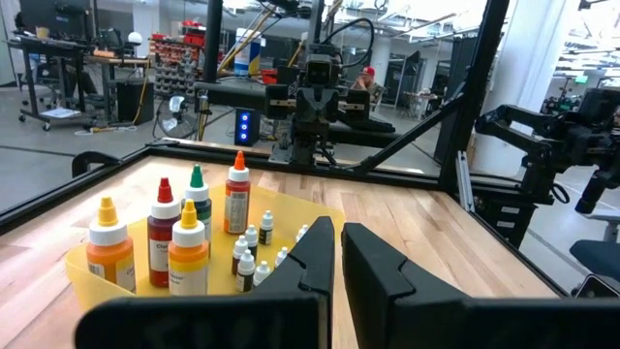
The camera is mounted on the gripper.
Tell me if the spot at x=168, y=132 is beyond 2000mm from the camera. yes
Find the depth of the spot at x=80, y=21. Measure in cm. 315.5cm
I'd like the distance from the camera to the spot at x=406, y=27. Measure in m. 3.780m
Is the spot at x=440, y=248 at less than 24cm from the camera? no
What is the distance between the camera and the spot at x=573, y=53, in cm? 345.7cm
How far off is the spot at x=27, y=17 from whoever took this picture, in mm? 3008mm
